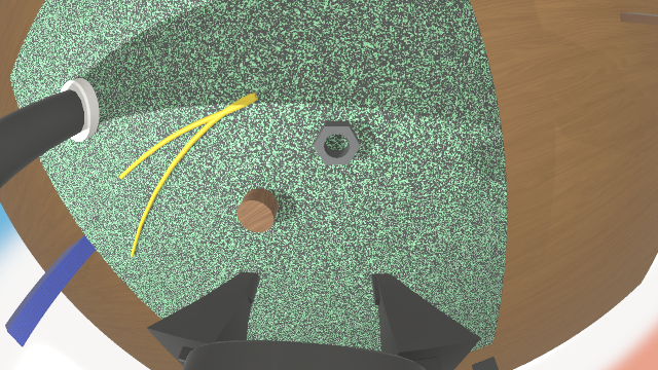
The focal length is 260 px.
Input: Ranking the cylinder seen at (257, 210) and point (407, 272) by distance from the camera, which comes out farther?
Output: point (407, 272)
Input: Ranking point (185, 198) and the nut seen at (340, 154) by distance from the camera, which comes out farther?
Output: point (185, 198)
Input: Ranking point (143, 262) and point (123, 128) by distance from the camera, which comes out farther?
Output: point (143, 262)
